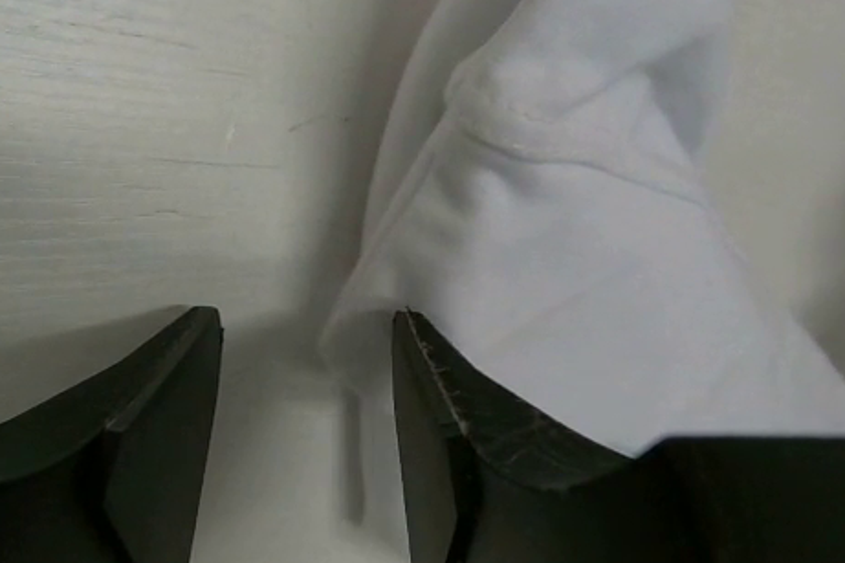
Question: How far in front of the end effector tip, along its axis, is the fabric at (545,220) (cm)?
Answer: About 1.7 cm.

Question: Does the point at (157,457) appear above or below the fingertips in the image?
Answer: Below.

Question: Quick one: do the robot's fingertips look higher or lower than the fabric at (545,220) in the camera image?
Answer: Lower.

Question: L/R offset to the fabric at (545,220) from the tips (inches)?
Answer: 2.0 in to the right.

